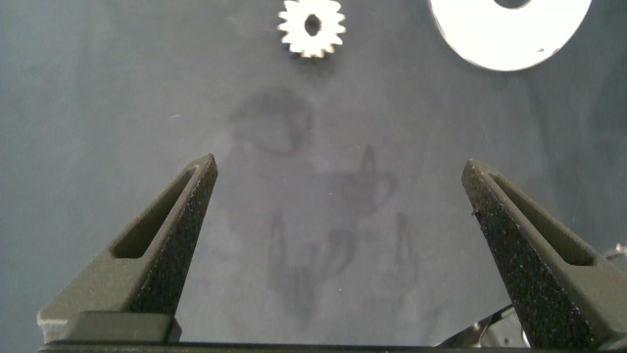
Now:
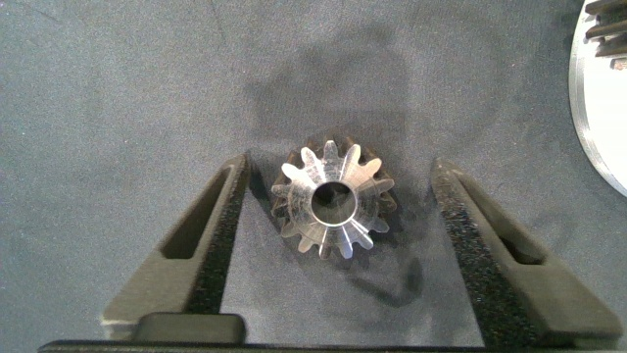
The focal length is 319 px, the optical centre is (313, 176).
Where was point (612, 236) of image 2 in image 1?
[452, 77]
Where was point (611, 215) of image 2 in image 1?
[451, 64]
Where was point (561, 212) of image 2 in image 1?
[427, 60]
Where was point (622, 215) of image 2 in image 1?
[456, 64]
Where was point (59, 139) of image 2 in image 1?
out of view
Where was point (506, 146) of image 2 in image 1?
[399, 19]
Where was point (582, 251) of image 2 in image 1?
[438, 84]
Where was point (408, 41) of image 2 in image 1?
out of view
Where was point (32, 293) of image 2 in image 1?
[114, 94]
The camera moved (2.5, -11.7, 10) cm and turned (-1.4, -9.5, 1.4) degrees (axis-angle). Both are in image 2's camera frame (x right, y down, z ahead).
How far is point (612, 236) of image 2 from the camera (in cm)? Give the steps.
Match in image 1: (452, 77)
Lens distortion: small
Corrected for the turn = (452, 77) rotated by (1.4, 9.5, -1.4) degrees = (519, 54)
Shift in y = 54 - 236 = -182 px
Pixels from centre = 54 - 176 = -122 px
Depth = (focal length * move down - pixels from centre * move ahead) / shift = (319 * (-11.7) - (-122) * 10) / (-182) = (-3732.3 - (-1220)) / (-182) = -2512.3 / (-182) = 13.8 cm
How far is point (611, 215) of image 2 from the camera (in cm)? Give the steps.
Match in image 1: (451, 64)
Lens distortion: small
Corrected for the turn = (451, 64) rotated by (1.4, 9.5, -1.4) degrees = (518, 40)
Shift in y = 40 - 215 = -175 px
Pixels from centre = 40 - 176 = -136 px
Depth = (focal length * move down - pixels from centre * move ahead) / shift = (319 * (-11.7) - (-136) * 10) / (-175) = (-3732.3 - (-1360)) / (-175) = -2372.3 / (-175) = 13.6 cm
